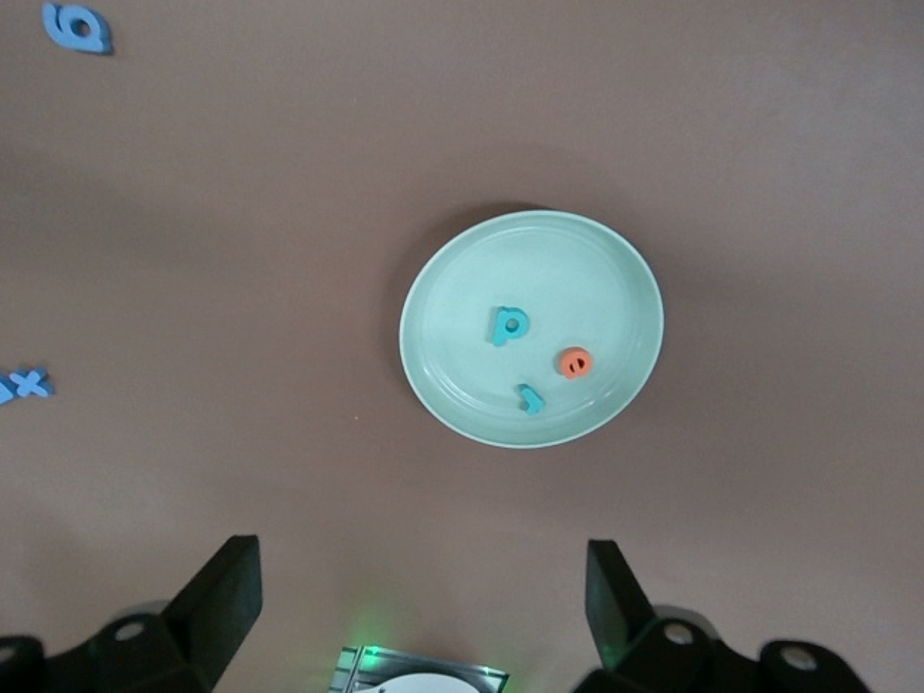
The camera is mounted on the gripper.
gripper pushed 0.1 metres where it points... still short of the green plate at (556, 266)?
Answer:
Yes
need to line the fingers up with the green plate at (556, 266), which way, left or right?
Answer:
Right
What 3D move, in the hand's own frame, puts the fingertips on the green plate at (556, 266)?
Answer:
Right: 0.081 metres, up: 0.091 metres, forward: 0.263 metres
